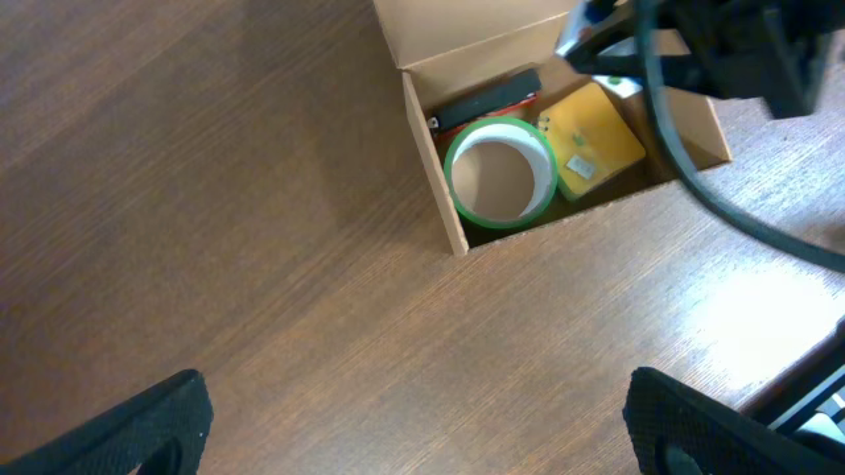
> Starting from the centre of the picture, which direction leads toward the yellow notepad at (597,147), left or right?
right
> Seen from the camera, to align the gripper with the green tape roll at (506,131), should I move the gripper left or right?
right
